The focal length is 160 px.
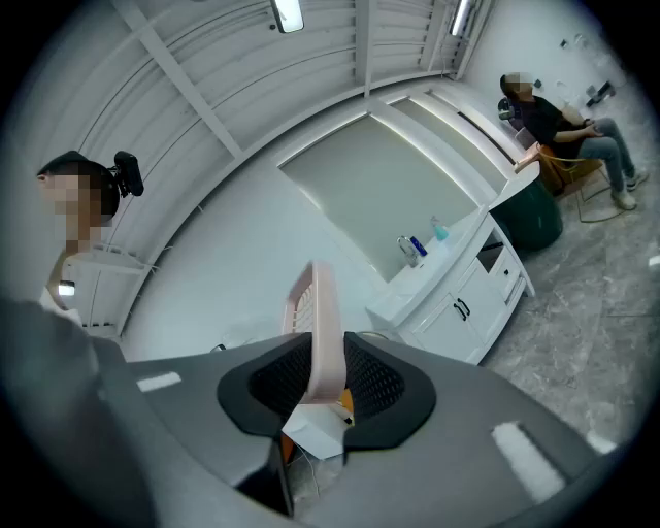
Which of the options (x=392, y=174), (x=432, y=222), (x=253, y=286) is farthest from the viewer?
(x=392, y=174)

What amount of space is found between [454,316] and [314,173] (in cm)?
175.9

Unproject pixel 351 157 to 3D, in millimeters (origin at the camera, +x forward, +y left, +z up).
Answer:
(1595, -239, 1187)

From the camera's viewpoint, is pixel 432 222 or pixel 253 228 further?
pixel 253 228

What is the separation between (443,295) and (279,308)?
1199 millimetres

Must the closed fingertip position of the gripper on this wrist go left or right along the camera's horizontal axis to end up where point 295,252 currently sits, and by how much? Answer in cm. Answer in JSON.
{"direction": "left", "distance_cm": 29.5}

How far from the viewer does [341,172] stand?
5.133 ft

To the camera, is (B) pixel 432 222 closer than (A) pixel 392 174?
Yes

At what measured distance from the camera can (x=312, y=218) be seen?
1.354 m

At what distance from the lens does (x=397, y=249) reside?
1392mm

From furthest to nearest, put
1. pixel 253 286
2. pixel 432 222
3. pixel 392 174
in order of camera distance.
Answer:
pixel 392 174, pixel 253 286, pixel 432 222

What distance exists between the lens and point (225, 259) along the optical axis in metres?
1.377

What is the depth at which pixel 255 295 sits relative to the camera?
1307 mm

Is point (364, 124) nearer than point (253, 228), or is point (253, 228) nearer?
point (253, 228)

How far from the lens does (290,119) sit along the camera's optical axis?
52.21 inches

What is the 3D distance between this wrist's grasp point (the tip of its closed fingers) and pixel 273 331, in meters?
1.368

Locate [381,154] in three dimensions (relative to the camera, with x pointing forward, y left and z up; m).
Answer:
(1.584, -0.597, 1.254)

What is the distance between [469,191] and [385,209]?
1.154 m

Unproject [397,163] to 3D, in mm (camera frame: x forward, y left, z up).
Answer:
(1552, -776, 1122)

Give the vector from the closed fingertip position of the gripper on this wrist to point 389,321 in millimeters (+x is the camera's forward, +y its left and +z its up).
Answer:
(601, -295, -244)

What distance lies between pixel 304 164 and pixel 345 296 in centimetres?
150.3

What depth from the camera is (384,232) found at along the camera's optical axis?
142.6 cm

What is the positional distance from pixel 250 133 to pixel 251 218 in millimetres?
979

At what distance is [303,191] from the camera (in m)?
1.552

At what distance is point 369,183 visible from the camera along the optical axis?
1525 millimetres

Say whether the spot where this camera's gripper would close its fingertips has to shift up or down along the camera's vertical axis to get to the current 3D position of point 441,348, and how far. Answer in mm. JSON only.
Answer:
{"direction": "down", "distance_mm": 414}

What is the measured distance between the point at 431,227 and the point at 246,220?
1.855 m
